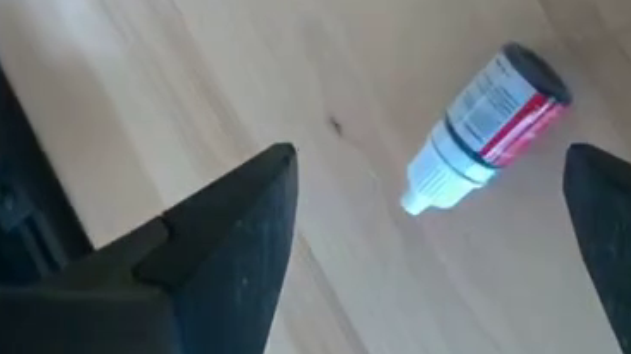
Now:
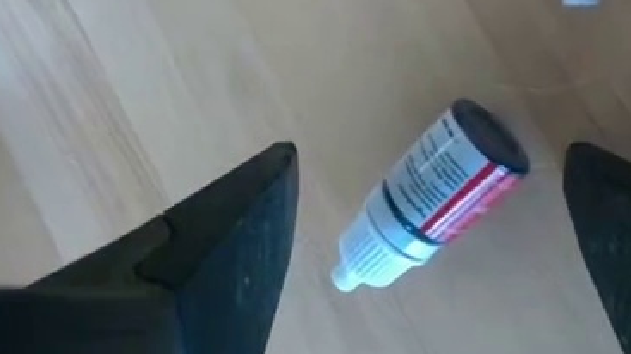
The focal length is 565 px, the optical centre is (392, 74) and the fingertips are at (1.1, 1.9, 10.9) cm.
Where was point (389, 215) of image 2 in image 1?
[451, 143]
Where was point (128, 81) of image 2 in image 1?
[215, 46]
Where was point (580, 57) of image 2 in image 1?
[614, 1]
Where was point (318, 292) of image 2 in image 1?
[388, 219]
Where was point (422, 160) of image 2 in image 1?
[479, 94]
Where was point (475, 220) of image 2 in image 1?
[527, 145]
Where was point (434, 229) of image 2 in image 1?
[491, 154]
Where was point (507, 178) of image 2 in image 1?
[554, 107]
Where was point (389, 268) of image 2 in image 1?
[452, 191]
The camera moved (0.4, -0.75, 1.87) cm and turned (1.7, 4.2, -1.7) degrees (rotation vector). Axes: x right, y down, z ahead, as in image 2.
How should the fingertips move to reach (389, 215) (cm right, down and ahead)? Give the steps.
Same point in image 1: (451, 143)
Lens distortion: small
Without the rotation = (451, 143) rotated by (-1.7, -4.2, 1.7) degrees = (407, 161)
Disparity in y = 161 - 215 = -54 px
Pixels from centre = 161 - 74 = 87 px
Depth = (focal length * move down - pixels from centre * move ahead) / disparity = (565 * (-0.75) - 87 * 1.87) / (-54) = (-423.75 - 162.69) / (-54) = -586.44 / (-54) = 10.9 cm
Right of the camera = (x - centre x) * depth / focal length = (389 - 392) * 10.9 / 565 = -0.1 cm
Down from the camera = (y - centre y) * depth / focal length = (215 - 74) * 10.9 / 565 = 2.7 cm
Offset = (right, down, depth) - fingertips = (-0.1, 2.7, 10.9) - (1.1, 1.9, 10.9) = (-1.2, 0.8, 0.0) cm
Between the fingers? yes
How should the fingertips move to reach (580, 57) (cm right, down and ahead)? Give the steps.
Same point in image 1: (614, 1)
Lens distortion: small
Without the rotation = (614, 1) rotated by (-1.7, -4.2, 1.7) degrees = (569, 25)
Disparity in y = 25 - 57 = -32 px
Pixels from centre = 25 - 74 = -49 px
Depth = (focal length * move down - pixels from centre * move ahead) / disparity = (565 * (-0.75) - (-49) * 1.87) / (-32) = (-423.75 - (-91.63)) / (-32) = -332.12 / (-32) = 10.4 cm
Right of the camera = (x - centre x) * depth / focal length = (580 - 392) * 10.4 / 565 = 3.5 cm
Down from the camera = (y - centre y) * depth / focal length = (57 - 74) * 10.4 / 565 = -0.3 cm
Offset = (right, down, depth) - fingertips = (3.5, -0.3, 10.4) - (1.1, 1.9, 10.9) = (2.4, -2.2, -0.5) cm
Between the fingers? no
